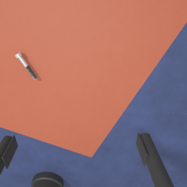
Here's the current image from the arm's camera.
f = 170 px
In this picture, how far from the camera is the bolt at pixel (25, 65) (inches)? ~11.4in.
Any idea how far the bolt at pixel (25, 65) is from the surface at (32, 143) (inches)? ~8.1in.
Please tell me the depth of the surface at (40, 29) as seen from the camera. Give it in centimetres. ~27.0cm.
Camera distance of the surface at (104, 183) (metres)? ~0.479m.
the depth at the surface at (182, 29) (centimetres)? ~27.4cm.
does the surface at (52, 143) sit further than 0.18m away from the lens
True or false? True.
